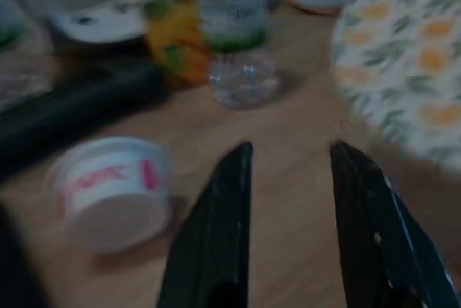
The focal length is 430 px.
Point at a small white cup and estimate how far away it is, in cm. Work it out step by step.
Pixel: (113, 191)
Edges: (61, 215), (169, 168)
Apparent size = sqrt((169 - 61)**2 + (215 - 168)**2) = 118 px
Physical size ~ 6.4 cm
Distance from the camera = focal length * physical size / apparent size = 430 * 6.4 / 118 = 23.3 cm
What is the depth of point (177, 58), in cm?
39.1
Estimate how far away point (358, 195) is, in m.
0.086
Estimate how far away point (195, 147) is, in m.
0.339
